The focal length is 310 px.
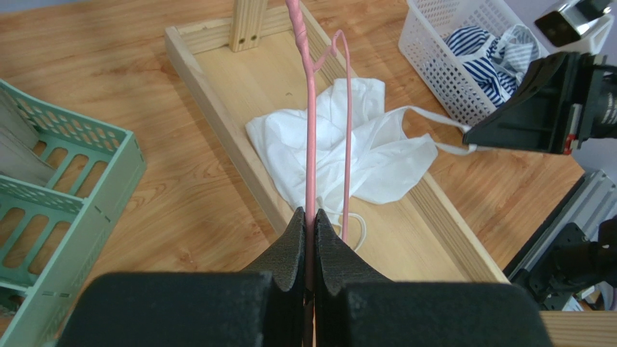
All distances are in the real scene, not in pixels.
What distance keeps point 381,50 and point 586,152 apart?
528 mm

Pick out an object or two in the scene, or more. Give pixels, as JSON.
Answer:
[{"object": "pink hanger", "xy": [310, 144]}]

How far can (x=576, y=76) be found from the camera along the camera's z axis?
303 millimetres

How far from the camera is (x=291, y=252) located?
9.3 cm

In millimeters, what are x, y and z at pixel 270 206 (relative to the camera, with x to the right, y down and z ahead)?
(-54, 39, 396)

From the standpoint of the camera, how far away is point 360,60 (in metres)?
0.601

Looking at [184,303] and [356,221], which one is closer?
[184,303]

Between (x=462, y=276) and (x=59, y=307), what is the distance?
0.509 m

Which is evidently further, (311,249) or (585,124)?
(585,124)

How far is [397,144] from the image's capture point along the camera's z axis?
1.540 feet

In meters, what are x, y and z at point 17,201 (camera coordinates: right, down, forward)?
(-0.323, 0.028, 0.339)

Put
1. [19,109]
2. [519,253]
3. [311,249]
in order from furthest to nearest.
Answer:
[519,253], [19,109], [311,249]

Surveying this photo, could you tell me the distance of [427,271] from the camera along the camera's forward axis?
465mm

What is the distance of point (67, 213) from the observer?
0.349 metres

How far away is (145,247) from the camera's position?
0.366 meters

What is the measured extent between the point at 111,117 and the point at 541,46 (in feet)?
2.569

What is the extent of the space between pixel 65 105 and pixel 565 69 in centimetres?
57.2

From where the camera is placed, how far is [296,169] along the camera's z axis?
415mm
